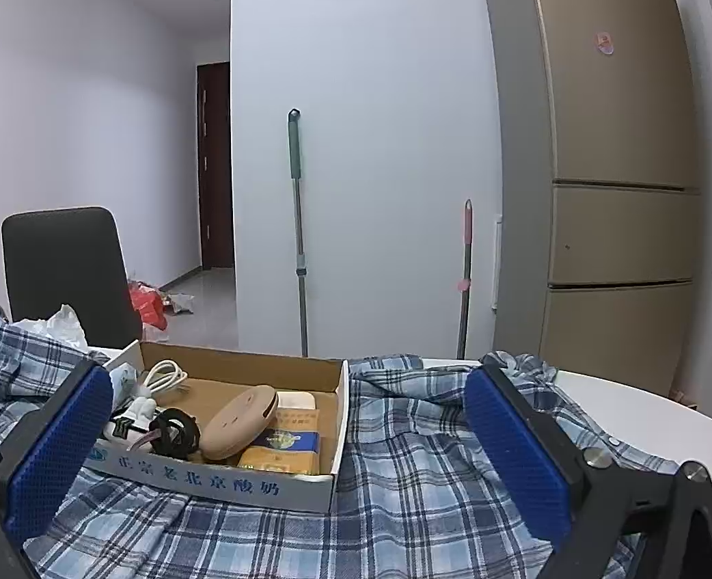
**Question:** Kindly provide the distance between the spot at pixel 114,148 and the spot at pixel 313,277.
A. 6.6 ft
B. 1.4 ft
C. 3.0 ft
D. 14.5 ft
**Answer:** A

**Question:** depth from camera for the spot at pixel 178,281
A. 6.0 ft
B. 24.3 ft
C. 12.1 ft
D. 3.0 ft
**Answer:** C

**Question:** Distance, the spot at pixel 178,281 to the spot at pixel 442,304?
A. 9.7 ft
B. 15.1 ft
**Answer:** A

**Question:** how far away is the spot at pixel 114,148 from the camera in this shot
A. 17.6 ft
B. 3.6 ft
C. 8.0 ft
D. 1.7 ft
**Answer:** C

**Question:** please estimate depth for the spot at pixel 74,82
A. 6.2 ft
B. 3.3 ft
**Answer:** A

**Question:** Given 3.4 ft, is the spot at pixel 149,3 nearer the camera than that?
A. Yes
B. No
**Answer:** B

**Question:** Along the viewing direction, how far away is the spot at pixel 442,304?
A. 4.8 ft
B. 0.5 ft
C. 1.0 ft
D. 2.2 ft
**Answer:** A

